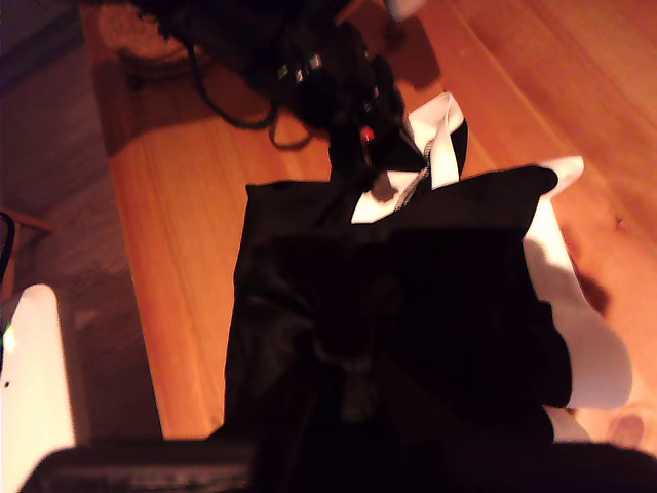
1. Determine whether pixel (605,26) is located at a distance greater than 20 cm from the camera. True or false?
true
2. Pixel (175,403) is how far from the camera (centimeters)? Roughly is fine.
37
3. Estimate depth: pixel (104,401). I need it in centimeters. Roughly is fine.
133
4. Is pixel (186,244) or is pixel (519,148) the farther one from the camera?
pixel (186,244)
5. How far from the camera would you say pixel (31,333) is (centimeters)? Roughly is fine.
43
